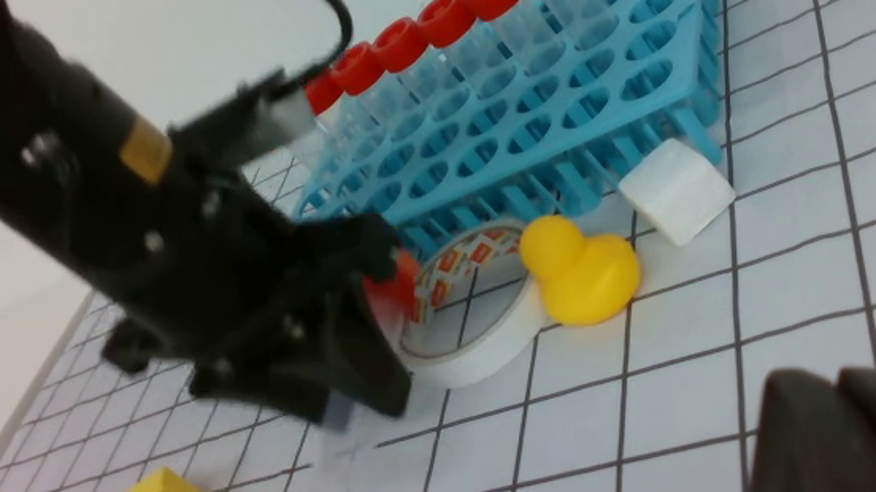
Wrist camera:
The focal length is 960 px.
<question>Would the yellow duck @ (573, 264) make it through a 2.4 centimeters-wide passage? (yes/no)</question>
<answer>no</answer>
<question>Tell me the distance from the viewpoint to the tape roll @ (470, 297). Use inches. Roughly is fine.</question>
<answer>18 inches</answer>
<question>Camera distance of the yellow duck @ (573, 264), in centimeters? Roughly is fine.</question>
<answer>39 centimeters</answer>
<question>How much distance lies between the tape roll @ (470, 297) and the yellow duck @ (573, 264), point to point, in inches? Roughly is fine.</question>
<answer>3 inches</answer>
